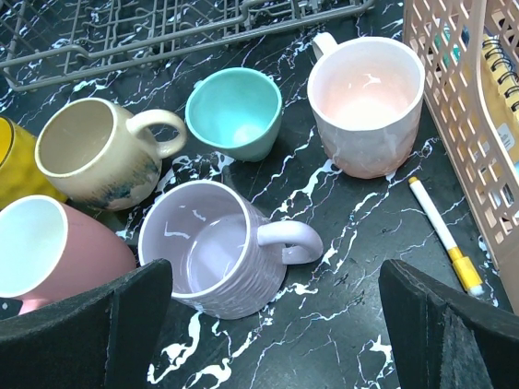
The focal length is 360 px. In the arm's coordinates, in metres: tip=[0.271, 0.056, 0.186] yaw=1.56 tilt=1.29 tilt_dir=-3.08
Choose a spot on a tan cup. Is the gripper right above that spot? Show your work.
Tan cup: pixel (87, 133)
Where the gripper would land: (329, 321)
Gap right in the picture ~ -0.226 m
Gap up in the picture ~ 0.182 m
Picture right, in the arm's axes = (cos(yaw), sin(yaw)) = (cos(1.56), sin(1.56)) = (0.011, 1.000)
Picture up, in the arm's axes = (-sin(yaw), cos(yaw)) = (-1.000, 0.011)
Move = gap right * picture right + gap up * picture up = -0.226 * (0.011, 1.000) + 0.182 * (-1.000, 0.011) = (-0.184, -0.224) m
Target = tip + move = (0.271, 0.056) + (-0.184, -0.224) = (0.087, -0.168) m
Distance to move = sqrt((-0.184)**2 + (-0.224)**2) = 0.290 m
Lined up (within 0.02 m)? 0.290 >= 0.02, so no
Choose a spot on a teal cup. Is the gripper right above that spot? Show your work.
Teal cup: pixel (234, 106)
Where the gripper would land: (329, 321)
Gap right in the picture ~ -0.083 m
Gap up in the picture ~ 0.213 m
Picture right, in the arm's axes = (cos(yaw), sin(yaw)) = (cos(1.56), sin(1.56)) = (0.011, 1.000)
Picture up, in the arm's axes = (-sin(yaw), cos(yaw)) = (-1.000, 0.011)
Move = gap right * picture right + gap up * picture up = -0.083 * (0.011, 1.000) + 0.213 * (-1.000, 0.011) = (-0.214, -0.081) m
Target = tip + move = (0.271, 0.056) + (-0.214, -0.081) = (0.057, -0.025) m
Distance to move = sqrt((-0.214)**2 + (-0.081)**2) = 0.229 m
Lined up (within 0.02 m)? 0.229 >= 0.02, so no
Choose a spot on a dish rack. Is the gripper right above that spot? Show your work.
Dish rack: pixel (66, 50)
Where the gripper would land: (329, 321)
Gap right in the picture ~ -0.237 m
Gap up in the picture ~ 0.256 m
Picture right, in the arm's axes = (cos(yaw), sin(yaw)) = (cos(1.56), sin(1.56)) = (0.011, 1.000)
Picture up, in the arm's axes = (-sin(yaw), cos(yaw)) = (-1.000, 0.011)
Move = gap right * picture right + gap up * picture up = -0.237 * (0.011, 1.000) + 0.256 * (-1.000, 0.011) = (-0.259, -0.234) m
Target = tip + move = (0.271, 0.056) + (-0.259, -0.234) = (0.012, -0.178) m
Distance to move = sqrt((-0.259)**2 + (-0.234)**2) = 0.349 m
Lined up (within 0.02 m)? 0.349 >= 0.02, so no
